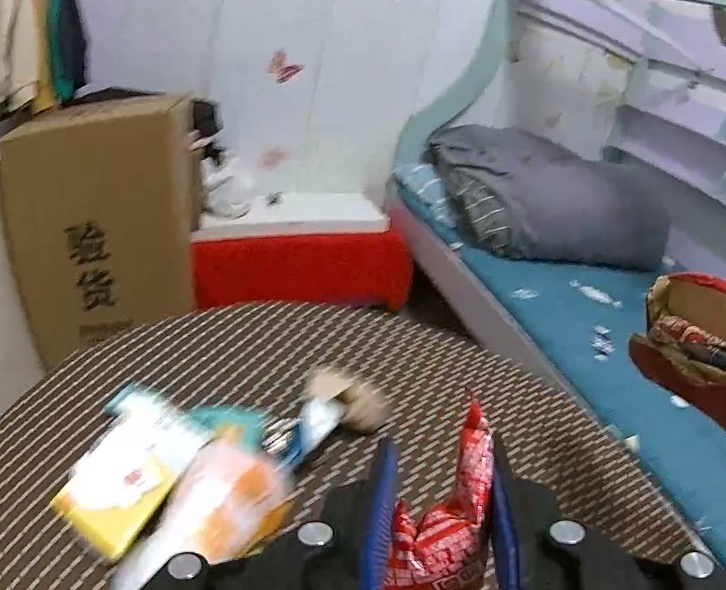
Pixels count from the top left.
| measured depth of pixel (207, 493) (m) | 0.19 |
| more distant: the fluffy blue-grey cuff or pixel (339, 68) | not in view |
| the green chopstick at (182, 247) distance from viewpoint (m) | not found |
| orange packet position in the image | (229, 505) |
